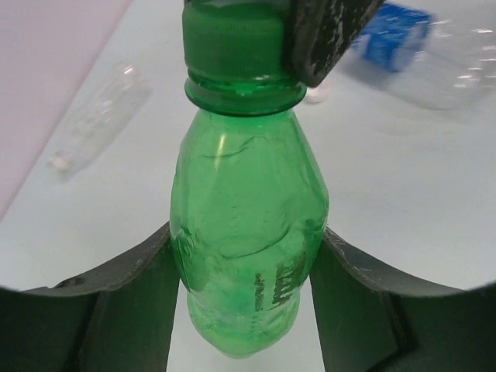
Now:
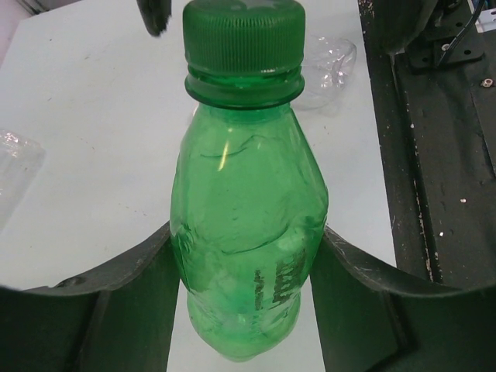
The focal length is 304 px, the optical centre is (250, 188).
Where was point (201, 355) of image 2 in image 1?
hidden
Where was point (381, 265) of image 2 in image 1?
on the gripper
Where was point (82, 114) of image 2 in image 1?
hidden
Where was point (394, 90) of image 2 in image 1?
out of view
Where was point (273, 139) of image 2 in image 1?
moved
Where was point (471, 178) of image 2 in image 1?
out of view
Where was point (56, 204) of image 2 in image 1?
[151, 143]
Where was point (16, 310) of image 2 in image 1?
on the gripper
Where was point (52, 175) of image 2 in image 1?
[153, 115]
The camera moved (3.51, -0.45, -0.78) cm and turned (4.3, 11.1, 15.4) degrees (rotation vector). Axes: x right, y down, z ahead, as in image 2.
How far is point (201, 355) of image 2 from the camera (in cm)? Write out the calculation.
Match in image 1: hidden, so can't triangulate
Depth by eye ≈ 30.0 cm
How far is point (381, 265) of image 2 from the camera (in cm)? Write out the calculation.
Match in image 1: it moves with the camera, so can't triangulate
Depth by eye ≈ 9.1 cm
